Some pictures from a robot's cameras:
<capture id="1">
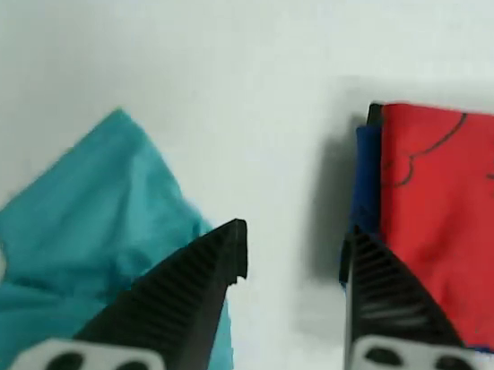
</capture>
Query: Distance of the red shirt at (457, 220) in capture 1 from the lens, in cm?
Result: 21.9
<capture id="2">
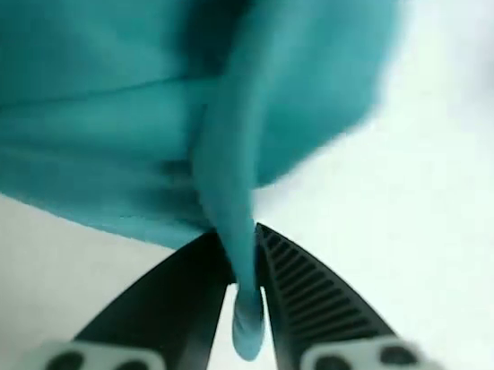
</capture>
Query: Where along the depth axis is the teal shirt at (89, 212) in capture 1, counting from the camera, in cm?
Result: 27.9
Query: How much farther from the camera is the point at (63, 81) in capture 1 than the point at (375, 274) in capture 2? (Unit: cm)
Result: 15.4
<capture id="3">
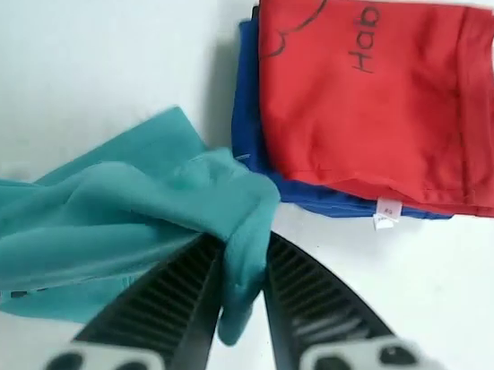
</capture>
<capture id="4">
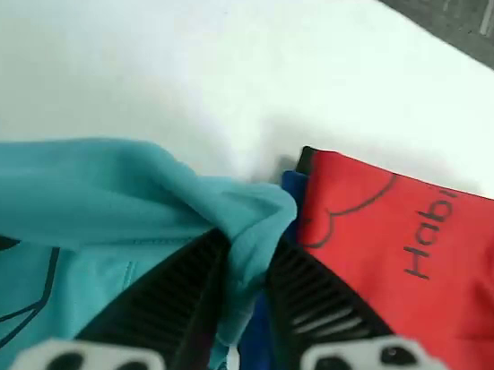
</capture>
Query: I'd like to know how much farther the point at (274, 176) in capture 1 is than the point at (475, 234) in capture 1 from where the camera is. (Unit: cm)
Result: 7.1
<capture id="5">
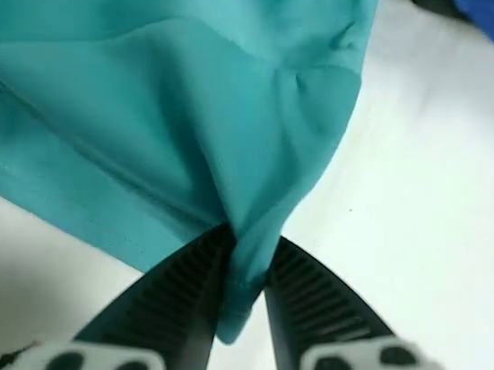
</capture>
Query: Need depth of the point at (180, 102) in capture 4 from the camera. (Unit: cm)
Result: 26.7
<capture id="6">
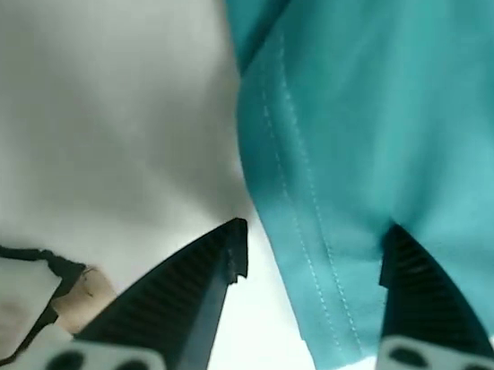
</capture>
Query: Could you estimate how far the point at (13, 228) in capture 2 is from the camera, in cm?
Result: 13.9
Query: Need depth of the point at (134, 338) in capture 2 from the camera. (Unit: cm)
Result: 8.6
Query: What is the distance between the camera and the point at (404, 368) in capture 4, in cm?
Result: 7.2
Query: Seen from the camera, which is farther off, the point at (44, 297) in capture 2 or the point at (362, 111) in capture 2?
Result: point at (44, 297) in capture 2
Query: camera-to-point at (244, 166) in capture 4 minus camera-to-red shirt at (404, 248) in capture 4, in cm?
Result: 4.9
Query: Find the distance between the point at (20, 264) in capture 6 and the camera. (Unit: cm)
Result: 13.3
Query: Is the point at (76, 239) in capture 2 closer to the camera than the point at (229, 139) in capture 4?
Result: yes
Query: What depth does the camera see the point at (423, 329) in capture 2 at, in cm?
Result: 14.6
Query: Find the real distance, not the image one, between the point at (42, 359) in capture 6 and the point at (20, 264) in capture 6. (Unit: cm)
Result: 6.9
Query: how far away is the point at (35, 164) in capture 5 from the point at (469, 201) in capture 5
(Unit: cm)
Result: 21.4
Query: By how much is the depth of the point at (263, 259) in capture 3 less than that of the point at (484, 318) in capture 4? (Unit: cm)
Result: 9.5
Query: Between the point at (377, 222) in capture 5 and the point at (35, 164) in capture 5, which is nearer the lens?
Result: point at (35, 164) in capture 5
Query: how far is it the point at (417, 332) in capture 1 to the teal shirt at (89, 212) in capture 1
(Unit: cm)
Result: 24.2
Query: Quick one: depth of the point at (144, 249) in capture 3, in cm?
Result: 15.3
